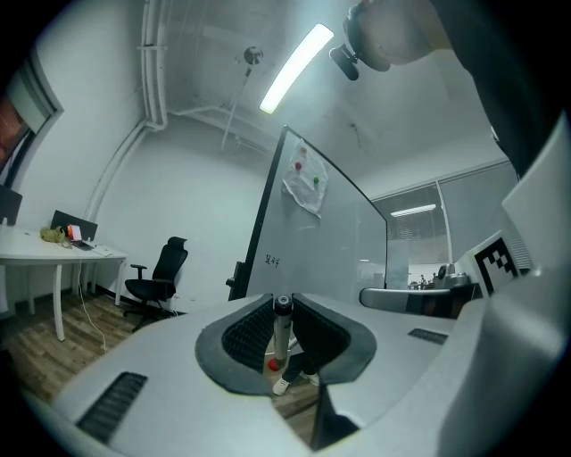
What is the direct line distance between the whiteboard near 330,240 and the marker near 282,332?
A. 19.4 inches
B. 9.2 inches
A.
Give the depth of the whiteboard near 330,240 relative to the camera.
A. 21.6 inches
B. 41.0 inches
C. 77.6 inches
D. 11.4 inches
A.
Is it the point at 314,197 or the point at 320,331 that's closer to the camera?
A. the point at 314,197
B. the point at 320,331
B.
